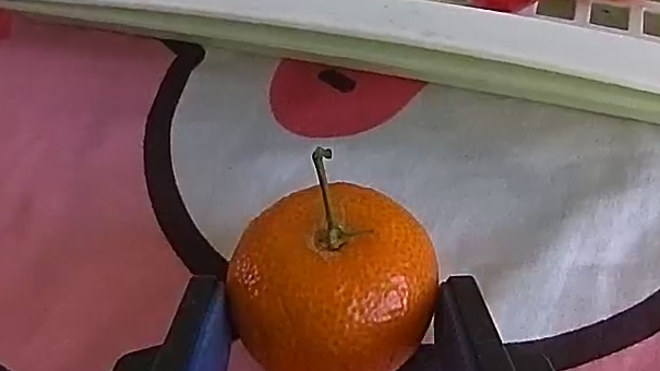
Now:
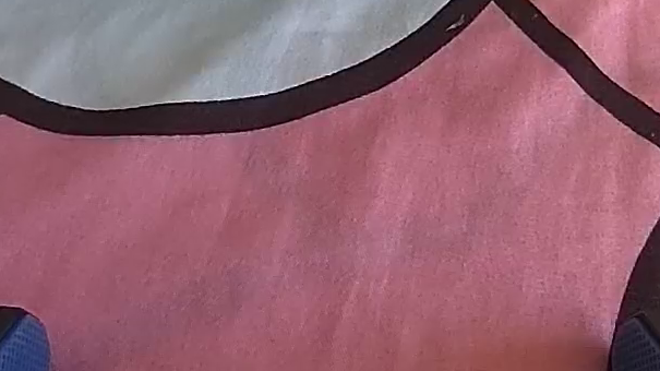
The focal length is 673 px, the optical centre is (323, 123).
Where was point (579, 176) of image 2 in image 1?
out of view
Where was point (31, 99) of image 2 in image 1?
hidden
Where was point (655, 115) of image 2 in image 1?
out of view
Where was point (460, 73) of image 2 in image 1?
out of view
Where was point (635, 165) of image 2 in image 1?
out of view
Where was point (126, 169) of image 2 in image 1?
out of view
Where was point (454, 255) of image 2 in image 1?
out of view
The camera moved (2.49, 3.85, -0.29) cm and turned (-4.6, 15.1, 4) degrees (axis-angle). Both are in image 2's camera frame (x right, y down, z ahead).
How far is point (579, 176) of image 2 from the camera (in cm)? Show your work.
Match in image 1: out of view, so can't triangulate
Depth: about 13.3 cm
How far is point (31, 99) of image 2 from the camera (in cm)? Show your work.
Match in image 1: hidden, so can't triangulate
Depth: about 14.5 cm
